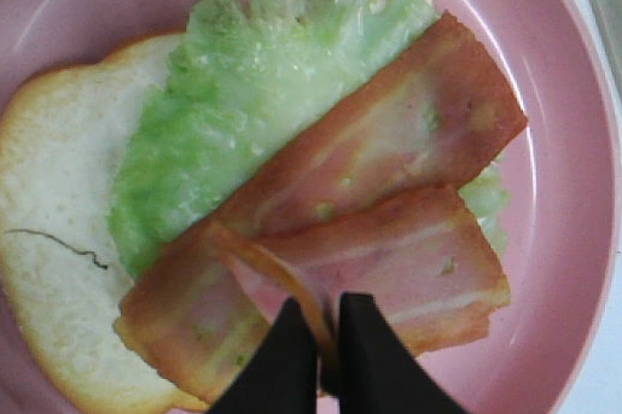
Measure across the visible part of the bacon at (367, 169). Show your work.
Real size ≈ 12.5 cm
Opposite edges: (146, 359), (493, 63)
Size in pixels = √((493 - 146)² + (359 - 63)²) = 456 px
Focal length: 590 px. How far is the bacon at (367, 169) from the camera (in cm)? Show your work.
Distance = focal length × real size / size in pixels = 590 × 12.5 / 456 = 16.2 cm
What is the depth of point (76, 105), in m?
0.14
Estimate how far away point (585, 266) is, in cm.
20.2
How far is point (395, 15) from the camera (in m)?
0.17
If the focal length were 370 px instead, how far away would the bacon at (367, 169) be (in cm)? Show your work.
Distance = focal length × real size / size in pixels = 370 × 12.5 / 456 = 10.1 cm
